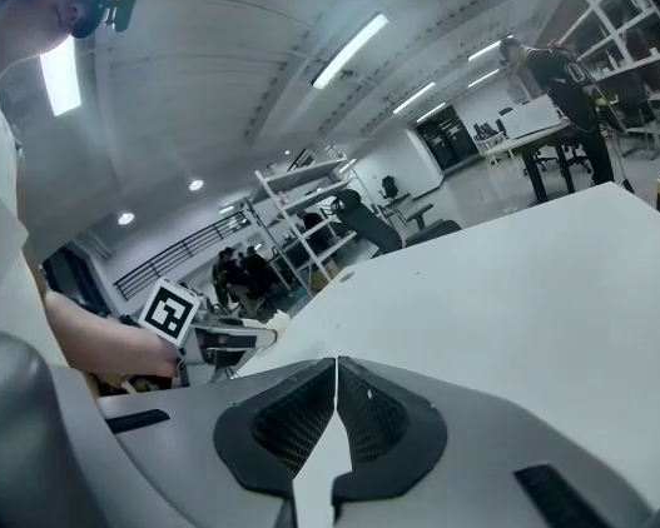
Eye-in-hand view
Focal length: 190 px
- Which one's nearer, the surface at [170, 333] or the surface at [302, 177]?
- the surface at [170, 333]
- Which one's nearer, the surface at [304, 137] or the surface at [279, 197]?
- the surface at [279, 197]
- Which one's nearer, the surface at [182, 322] or the surface at [491, 247]?
- the surface at [182, 322]
